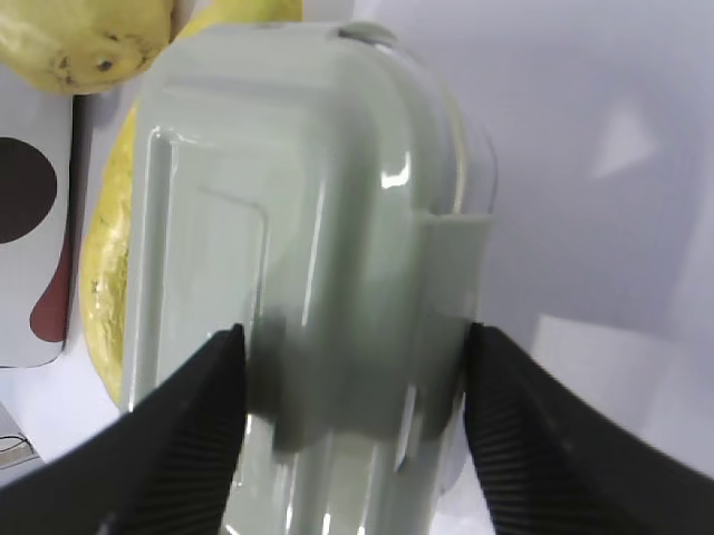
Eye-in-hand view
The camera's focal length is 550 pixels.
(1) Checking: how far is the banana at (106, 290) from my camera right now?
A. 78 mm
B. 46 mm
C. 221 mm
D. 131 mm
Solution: C. 221 mm
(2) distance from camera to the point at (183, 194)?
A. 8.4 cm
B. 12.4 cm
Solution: B. 12.4 cm
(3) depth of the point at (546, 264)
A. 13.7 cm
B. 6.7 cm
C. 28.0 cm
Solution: A. 13.7 cm
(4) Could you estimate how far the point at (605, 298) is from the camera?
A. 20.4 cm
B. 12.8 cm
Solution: B. 12.8 cm
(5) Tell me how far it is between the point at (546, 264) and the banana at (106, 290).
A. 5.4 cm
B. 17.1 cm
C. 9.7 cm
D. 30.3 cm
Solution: B. 17.1 cm
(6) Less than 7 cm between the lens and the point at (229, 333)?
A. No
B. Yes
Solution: A. No
